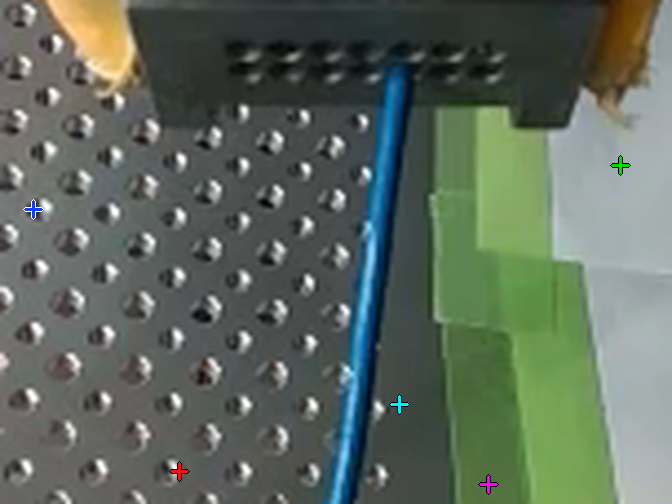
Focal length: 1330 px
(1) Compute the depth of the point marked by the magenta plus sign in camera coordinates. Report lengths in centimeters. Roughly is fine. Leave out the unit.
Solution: 39
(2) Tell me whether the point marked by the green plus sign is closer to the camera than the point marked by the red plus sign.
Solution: No
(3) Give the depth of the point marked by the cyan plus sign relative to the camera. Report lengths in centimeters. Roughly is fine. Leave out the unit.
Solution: 40
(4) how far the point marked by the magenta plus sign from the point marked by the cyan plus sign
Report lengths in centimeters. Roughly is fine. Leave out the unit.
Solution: 3
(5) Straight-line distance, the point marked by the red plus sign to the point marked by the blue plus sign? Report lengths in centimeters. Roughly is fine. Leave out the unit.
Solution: 9
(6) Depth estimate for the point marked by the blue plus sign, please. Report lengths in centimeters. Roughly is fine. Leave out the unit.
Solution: 41
